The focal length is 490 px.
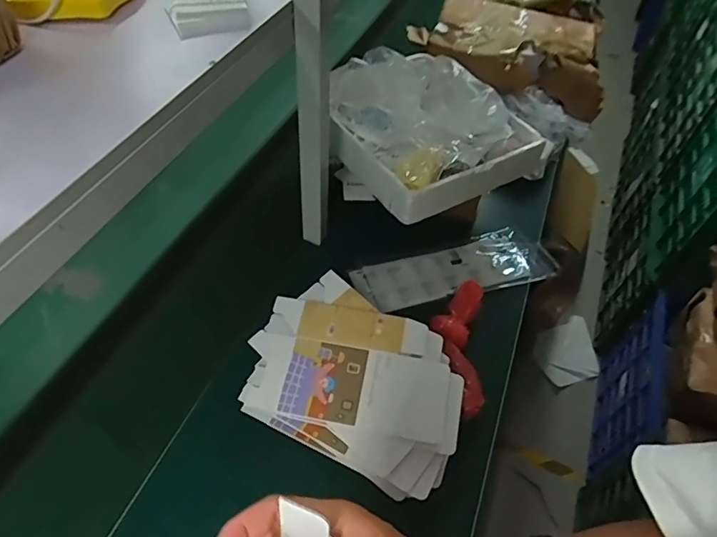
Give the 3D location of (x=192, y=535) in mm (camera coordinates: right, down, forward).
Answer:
(-227, 365, 674)

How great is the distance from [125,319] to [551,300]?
1253 mm

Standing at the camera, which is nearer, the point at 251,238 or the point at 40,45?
the point at 40,45

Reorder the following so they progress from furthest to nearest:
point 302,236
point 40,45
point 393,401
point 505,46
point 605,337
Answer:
point 605,337 > point 505,46 > point 302,236 > point 393,401 > point 40,45

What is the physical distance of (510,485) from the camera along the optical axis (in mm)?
1265

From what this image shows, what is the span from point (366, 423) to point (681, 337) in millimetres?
912

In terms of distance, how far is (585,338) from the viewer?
5.351 ft

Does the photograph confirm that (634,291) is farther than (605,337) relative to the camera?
No

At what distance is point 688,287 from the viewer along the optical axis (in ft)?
4.30

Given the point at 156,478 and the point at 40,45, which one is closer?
the point at 40,45

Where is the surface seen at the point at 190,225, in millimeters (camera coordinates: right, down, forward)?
(-344, -89, 1009)

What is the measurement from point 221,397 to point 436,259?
0.48m

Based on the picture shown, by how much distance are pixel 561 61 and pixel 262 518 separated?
4.009 feet

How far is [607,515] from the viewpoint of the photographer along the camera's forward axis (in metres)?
1.17

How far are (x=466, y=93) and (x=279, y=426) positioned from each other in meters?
0.64

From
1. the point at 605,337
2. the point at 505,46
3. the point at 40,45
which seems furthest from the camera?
the point at 605,337

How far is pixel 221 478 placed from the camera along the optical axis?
70.4 cm

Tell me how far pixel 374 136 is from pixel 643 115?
189.8 centimetres

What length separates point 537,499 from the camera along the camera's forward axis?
127.0 centimetres

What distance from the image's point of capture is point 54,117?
0.50m

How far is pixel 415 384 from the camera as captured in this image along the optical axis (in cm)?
68.9

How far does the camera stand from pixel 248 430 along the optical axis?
0.72 metres

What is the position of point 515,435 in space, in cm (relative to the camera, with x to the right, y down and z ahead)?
(45.6, 48.6, 143.7)
